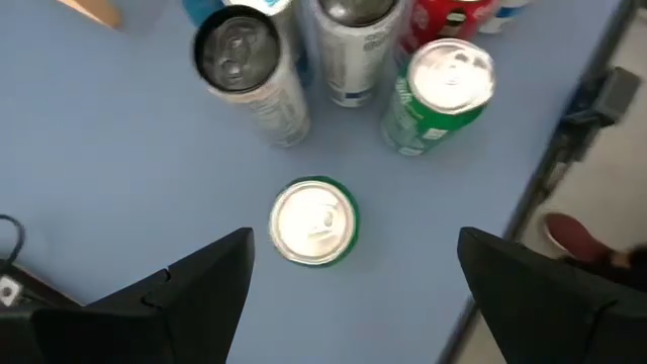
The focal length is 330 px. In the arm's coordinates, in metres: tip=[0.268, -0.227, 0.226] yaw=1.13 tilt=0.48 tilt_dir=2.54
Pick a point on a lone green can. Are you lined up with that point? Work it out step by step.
Lone green can: at (314, 222)
Going straight down, the gripper lands at: (330, 234)
Gap right in the image ~ -0.010 m
Gap up in the image ~ 0.009 m
Image right, in the arm's axes = (cos(yaw), sin(yaw)) = (cos(1.13), sin(1.13)) = (0.427, 0.904)
Image up, in the arm's axes = (-sin(yaw), cos(yaw)) = (-0.904, 0.427)
Move = gap right * image right + gap up * image up = -0.010 * (0.427, 0.904) + 0.009 * (-0.904, 0.427) = (-0.012, -0.005) m
Target = tip + move = (0.268, -0.227) + (-0.012, -0.005) = (0.256, -0.232) m
Length of the move = sqrt((-0.012)**2 + (-0.005)**2) = 0.013 m
Lined up (within 0.02 m)? 0.013 < 0.02, so yes
